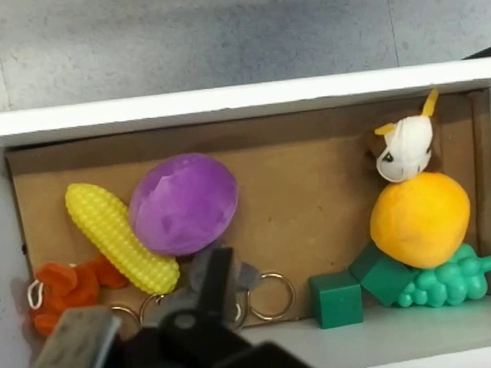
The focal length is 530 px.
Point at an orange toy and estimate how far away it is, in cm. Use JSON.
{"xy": [67, 284], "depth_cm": 30.5}
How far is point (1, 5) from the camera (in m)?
0.765
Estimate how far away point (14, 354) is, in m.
0.307
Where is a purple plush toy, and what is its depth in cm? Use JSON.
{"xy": [184, 196], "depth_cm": 29.7}
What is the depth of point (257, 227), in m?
0.359
